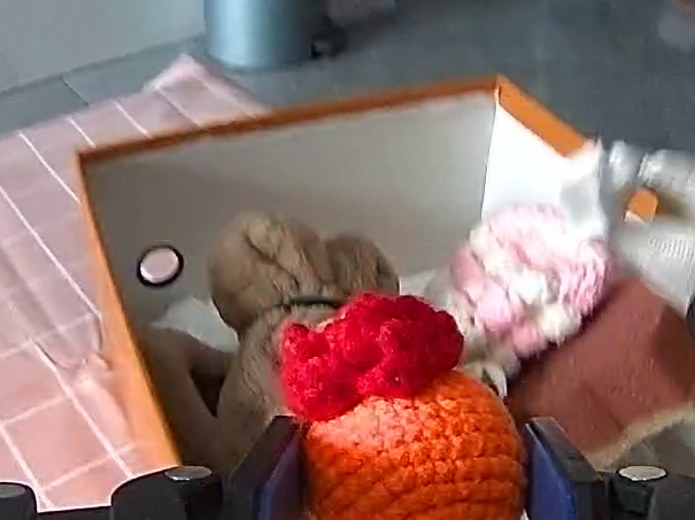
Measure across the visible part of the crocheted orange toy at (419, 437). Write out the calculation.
True size ≈ 3.1 cm
Edges: (305, 462), (510, 418)
Apparent size = sqrt((510 - 305)^2 + (462 - 418)^2) = 210 px
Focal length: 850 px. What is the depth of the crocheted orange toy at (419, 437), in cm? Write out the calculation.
Depth = focal length * true size / apparent size = 850 * 3.1 / 210 = 12.5 cm
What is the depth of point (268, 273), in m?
0.291
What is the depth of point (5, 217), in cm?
46.4
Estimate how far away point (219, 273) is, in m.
0.295
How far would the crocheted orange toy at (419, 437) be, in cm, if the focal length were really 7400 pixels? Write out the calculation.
Depth = focal length * true size / apparent size = 7400 * 3.1 / 210 = 109.2 cm
